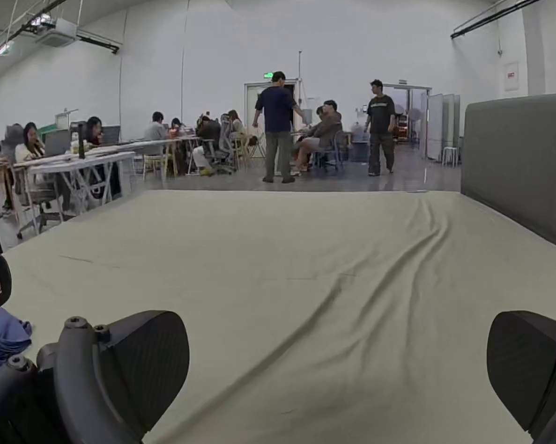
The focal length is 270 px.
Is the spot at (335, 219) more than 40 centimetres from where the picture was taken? yes
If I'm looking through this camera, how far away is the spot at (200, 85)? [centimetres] 684.4 centimetres
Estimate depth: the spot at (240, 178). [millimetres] 4643 millimetres
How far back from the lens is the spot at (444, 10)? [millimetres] 4882 millimetres
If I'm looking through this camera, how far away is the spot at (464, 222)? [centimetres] 83.4 centimetres
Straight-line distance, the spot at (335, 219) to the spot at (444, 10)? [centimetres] 841.3 centimetres
